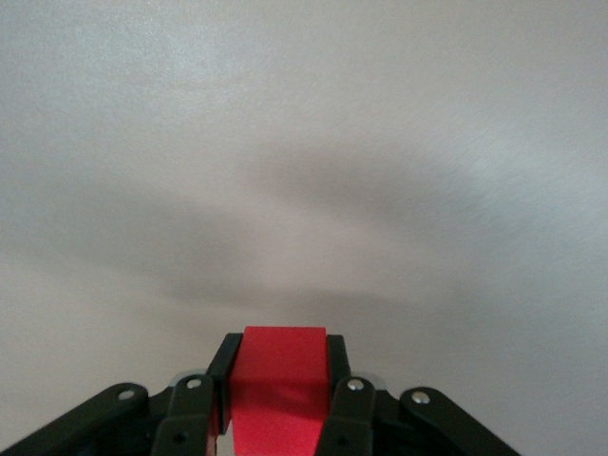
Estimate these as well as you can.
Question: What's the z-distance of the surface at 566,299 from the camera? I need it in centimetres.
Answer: roughly 19 cm

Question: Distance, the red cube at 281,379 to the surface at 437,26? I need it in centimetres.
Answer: roughly 16 cm

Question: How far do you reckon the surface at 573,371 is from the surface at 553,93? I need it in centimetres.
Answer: roughly 15 cm

